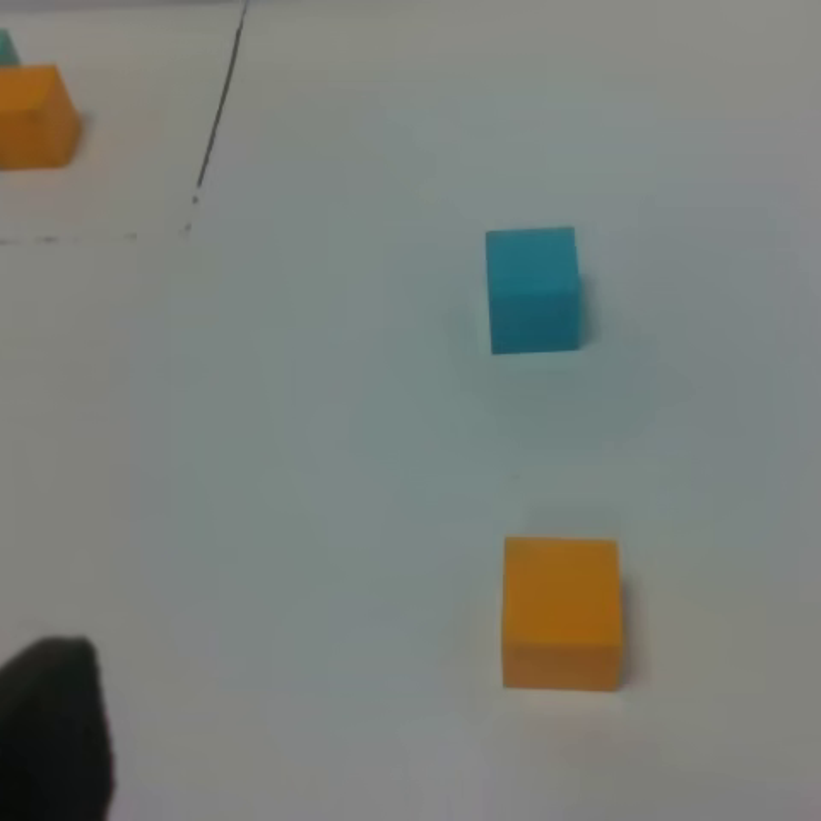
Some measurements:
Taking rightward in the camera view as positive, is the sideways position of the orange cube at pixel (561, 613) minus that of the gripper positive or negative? Positive
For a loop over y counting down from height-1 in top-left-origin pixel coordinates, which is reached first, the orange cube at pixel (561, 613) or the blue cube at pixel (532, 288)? The orange cube
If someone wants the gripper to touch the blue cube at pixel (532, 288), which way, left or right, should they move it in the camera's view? Right
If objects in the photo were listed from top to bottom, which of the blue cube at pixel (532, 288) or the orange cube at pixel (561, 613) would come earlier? The blue cube
